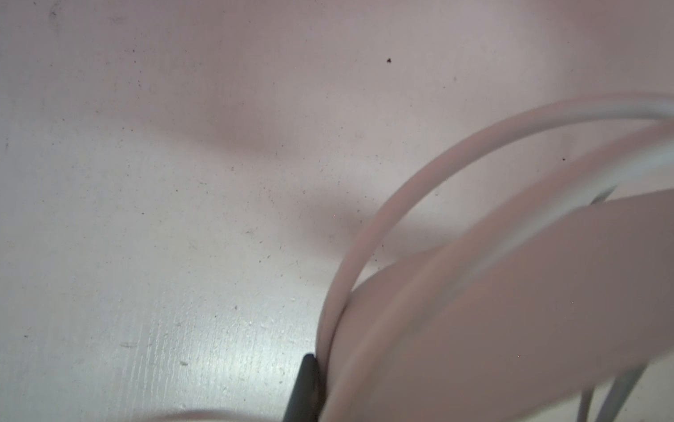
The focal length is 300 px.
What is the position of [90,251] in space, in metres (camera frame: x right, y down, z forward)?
(-0.123, 0.019, 0.142)

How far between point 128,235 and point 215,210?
4.3 cm

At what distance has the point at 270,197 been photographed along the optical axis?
16.2 centimetres

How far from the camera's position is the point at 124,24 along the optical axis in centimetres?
13.0

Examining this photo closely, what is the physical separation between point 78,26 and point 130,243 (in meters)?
0.095

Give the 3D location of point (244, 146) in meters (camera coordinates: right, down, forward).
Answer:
(-0.049, -0.032, 0.153)

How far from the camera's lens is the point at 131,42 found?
132 mm

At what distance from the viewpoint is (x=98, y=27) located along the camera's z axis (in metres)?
0.128

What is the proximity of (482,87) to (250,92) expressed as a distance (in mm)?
138

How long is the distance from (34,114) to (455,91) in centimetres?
21.6

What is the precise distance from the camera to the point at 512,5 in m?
0.181

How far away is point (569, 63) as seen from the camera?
0.652ft

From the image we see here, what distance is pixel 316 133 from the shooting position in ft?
0.533

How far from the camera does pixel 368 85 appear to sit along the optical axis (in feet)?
0.543

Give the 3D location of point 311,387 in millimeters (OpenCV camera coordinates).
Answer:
(-7, 42, 78)

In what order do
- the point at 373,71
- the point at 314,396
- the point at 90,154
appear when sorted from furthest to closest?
the point at 373,71 > the point at 90,154 > the point at 314,396

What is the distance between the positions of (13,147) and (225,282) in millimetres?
112

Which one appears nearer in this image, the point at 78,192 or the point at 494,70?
the point at 78,192

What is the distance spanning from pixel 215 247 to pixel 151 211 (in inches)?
1.39

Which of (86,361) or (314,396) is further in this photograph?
(86,361)

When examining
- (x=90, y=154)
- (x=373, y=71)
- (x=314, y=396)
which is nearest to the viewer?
(x=314, y=396)

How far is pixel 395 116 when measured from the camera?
173mm

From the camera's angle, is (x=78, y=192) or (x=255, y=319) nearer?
(x=78, y=192)
